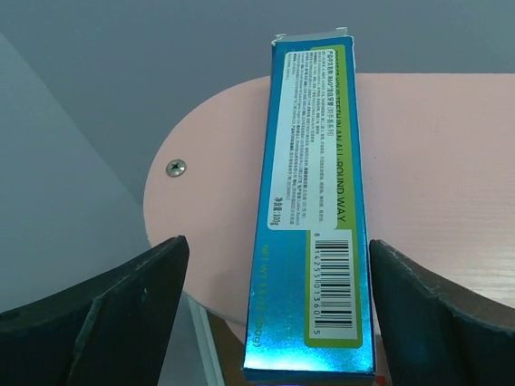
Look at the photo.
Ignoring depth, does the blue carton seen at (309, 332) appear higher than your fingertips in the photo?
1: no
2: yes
1
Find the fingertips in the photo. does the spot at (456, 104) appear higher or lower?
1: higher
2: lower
1
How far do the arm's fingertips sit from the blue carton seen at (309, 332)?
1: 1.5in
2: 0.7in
1
